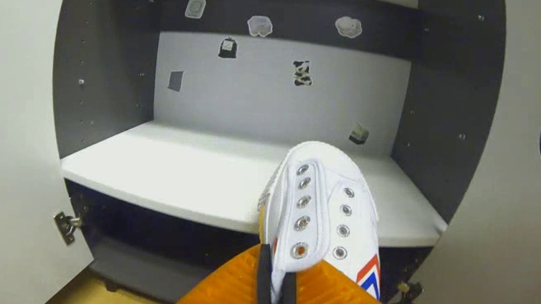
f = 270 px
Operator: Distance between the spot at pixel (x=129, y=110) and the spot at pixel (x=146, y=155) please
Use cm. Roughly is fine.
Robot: Approximately 14 centimetres.
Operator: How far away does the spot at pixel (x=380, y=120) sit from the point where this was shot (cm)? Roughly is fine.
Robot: Around 47 centimetres.
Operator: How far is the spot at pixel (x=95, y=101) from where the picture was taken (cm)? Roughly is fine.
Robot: About 31 centimetres.
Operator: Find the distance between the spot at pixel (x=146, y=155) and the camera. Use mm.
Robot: 334 millimetres or so.
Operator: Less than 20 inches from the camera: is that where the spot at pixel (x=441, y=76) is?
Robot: yes
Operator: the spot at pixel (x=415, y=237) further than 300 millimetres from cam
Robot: no
